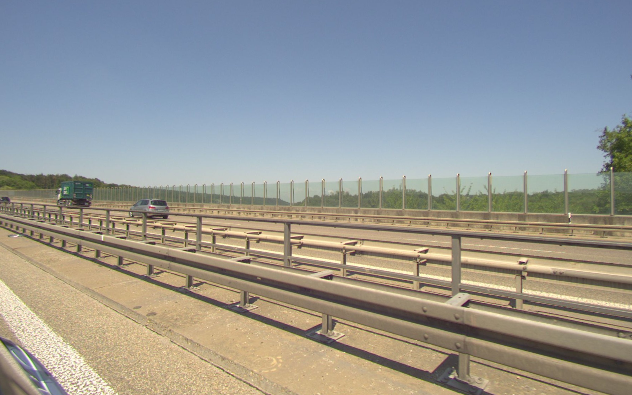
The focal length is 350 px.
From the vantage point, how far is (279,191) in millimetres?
35962

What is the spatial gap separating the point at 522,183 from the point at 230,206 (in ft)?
98.2

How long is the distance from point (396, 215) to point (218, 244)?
688 inches

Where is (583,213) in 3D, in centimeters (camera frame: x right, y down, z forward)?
(1460, 83, 1942)

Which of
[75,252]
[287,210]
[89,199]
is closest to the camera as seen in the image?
[75,252]

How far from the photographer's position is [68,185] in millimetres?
52531

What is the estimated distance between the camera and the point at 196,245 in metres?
10.7

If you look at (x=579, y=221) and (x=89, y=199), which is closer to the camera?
(x=579, y=221)

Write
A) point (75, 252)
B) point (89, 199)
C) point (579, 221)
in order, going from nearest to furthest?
point (75, 252), point (579, 221), point (89, 199)

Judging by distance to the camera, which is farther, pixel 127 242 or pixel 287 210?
pixel 287 210

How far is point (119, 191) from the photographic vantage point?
63.5m

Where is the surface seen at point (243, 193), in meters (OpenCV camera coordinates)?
(-8.20, -0.39, 39.76)

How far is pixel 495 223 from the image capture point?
2111 centimetres

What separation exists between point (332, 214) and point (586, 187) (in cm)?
1755

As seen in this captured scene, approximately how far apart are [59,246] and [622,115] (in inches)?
1304

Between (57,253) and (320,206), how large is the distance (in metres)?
23.8

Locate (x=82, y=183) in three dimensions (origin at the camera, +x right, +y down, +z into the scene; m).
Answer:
(-33.10, -1.97, 50.13)

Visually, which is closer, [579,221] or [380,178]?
[579,221]

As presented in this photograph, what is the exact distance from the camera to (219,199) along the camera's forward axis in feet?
138

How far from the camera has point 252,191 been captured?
3839 cm

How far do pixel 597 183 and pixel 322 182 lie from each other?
1929cm

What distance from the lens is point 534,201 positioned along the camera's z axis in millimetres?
20989

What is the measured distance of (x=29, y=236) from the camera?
12621mm
